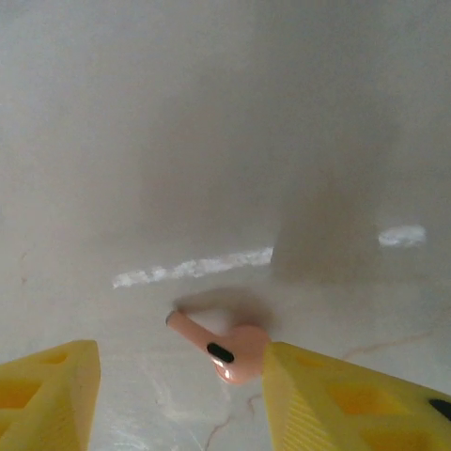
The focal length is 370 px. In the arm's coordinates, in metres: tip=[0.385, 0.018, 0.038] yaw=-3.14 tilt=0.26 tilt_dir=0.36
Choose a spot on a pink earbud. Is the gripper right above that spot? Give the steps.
Pink earbud: at (225, 349)
Spot straight below the gripper: (199, 296)
Offset right in the image ≈ 0.010 m
Offset up in the image ≈ -0.007 m
Image right, in the arm's axes = (cos(yaw), sin(yaw)) = (cos(-3.14), sin(-3.14)) = (-1.000, -0.002)
Image up, in the arm's axes = (-sin(yaw), cos(yaw)) = (0.002, -1.000)
Move = offset right × image right + offset up × image up = 0.010 × (-1.000, -0.002) + (-0.007) × (0.002, -1.000) = (-0.010, 0.007) m
Target = tip + move = (0.385, 0.018) + (-0.010, 0.007) = (0.375, 0.025) m
Length of the move = √((-0.010)² + 0.007²) = 0.012 m
Lined up (within 0.02 m)? 0.012 < 0.02, so yes
